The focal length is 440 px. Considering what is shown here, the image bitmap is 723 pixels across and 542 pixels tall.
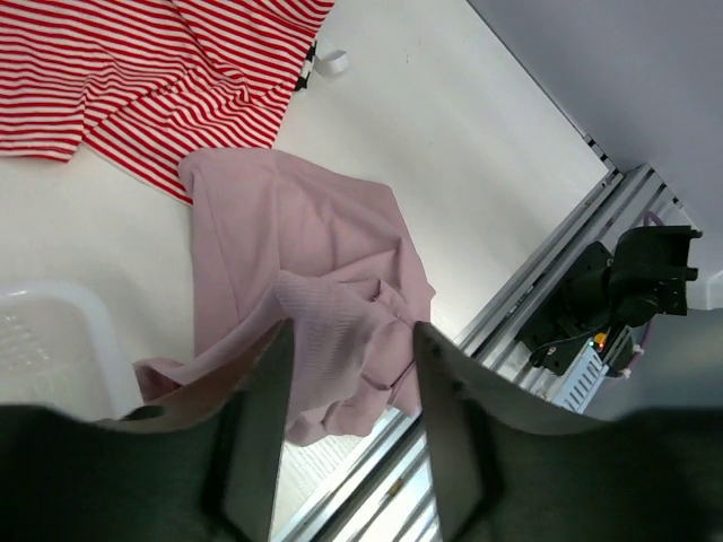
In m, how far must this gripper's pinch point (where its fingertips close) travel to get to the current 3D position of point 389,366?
0.260

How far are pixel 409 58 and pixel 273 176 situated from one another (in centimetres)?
27.3

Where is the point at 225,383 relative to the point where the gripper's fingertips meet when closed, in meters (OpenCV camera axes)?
(-0.027, 0.003, -0.058)

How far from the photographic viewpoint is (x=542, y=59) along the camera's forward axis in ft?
2.302

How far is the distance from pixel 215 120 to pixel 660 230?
45.5 centimetres

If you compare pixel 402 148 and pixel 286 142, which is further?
pixel 402 148

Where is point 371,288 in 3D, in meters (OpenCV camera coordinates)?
(0.007, 0.013, 0.421)

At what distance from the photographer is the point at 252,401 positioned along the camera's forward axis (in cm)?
8.8

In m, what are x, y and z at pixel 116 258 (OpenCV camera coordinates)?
(-0.214, -0.015, 0.380)

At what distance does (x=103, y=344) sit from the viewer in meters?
0.267

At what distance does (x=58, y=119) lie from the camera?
38.6cm

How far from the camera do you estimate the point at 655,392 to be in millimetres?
558

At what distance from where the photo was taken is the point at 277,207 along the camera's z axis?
0.442m

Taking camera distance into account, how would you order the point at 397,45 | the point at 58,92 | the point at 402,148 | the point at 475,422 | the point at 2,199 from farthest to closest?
the point at 397,45 → the point at 402,148 → the point at 58,92 → the point at 2,199 → the point at 475,422

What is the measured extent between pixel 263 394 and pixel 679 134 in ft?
2.504

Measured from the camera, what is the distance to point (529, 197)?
579 mm

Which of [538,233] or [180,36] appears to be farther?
[538,233]

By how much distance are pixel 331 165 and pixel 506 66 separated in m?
0.351

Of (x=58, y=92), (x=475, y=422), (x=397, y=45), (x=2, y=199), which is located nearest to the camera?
(x=475, y=422)

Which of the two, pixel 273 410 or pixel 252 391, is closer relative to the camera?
pixel 252 391

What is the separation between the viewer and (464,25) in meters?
0.641

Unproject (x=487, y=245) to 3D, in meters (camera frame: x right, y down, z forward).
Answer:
(0.149, -0.035, 0.528)

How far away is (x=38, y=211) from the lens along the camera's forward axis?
0.368m

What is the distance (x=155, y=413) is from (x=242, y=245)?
35.4cm

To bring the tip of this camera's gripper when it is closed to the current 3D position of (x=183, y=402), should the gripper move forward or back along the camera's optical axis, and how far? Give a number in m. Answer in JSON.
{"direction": "back", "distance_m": 0.069}

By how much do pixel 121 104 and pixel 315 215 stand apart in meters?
0.207

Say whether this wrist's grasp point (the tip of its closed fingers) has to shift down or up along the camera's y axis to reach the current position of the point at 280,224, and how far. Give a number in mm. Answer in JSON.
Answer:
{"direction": "up", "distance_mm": 70}
